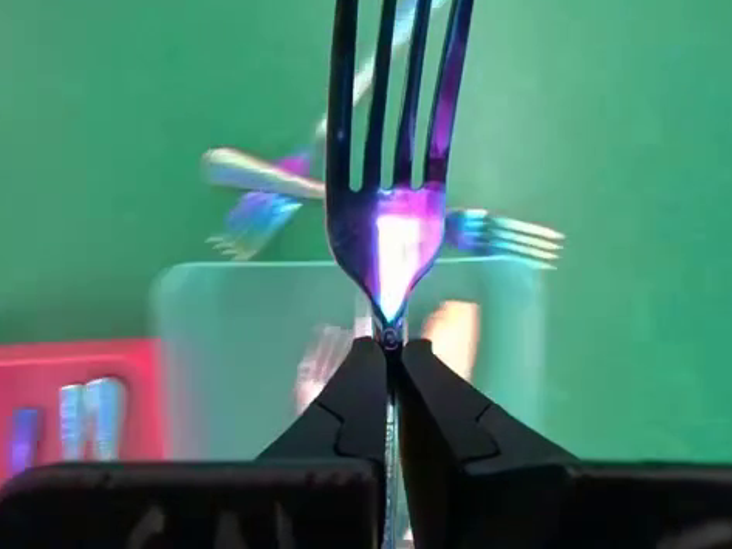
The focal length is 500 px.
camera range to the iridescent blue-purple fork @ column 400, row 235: 10.5 centimeters
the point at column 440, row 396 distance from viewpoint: 7.8 centimeters
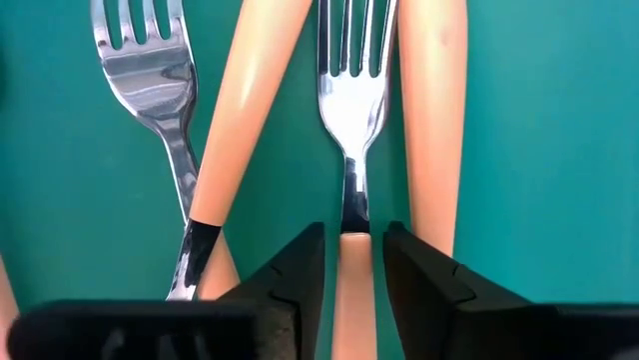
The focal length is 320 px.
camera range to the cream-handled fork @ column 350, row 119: 10.1 centimeters
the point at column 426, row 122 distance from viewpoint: 9.5 centimeters
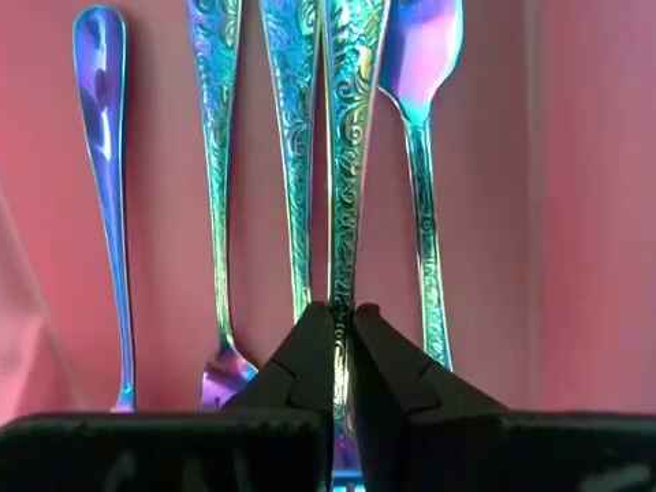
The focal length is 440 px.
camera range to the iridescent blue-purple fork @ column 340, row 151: 10.3 centimeters
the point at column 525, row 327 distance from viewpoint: 12.6 centimeters
